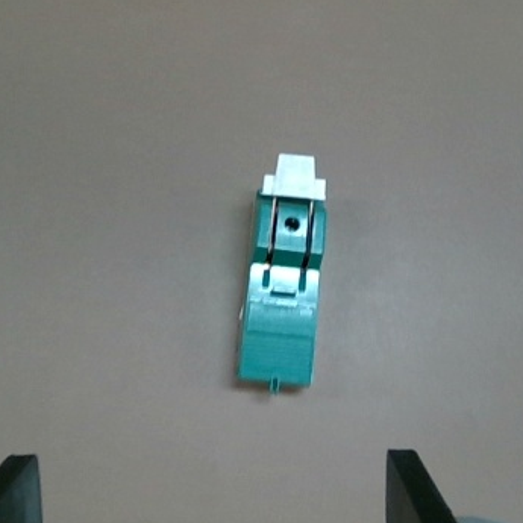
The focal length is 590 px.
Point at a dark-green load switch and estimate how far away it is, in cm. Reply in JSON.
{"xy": [281, 311], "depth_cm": 34.2}
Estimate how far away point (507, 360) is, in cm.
37.7
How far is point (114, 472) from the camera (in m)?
0.34
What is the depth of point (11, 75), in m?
0.40
